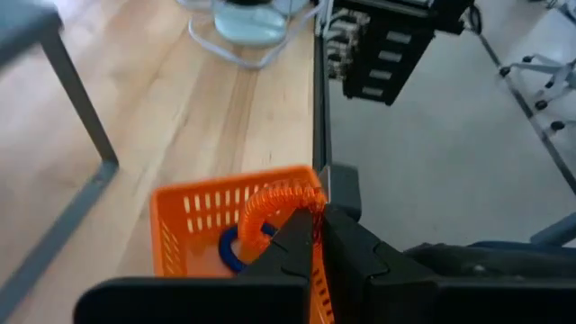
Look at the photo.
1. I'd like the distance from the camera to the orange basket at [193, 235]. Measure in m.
About 0.219 m.
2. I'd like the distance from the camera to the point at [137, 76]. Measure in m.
About 0.325 m.
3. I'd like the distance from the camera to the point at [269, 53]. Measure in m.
About 0.398 m.
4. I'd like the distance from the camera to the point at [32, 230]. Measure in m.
About 0.210 m.
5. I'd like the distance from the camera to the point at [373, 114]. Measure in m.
About 1.542 m.
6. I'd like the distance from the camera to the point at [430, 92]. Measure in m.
About 1.765 m.
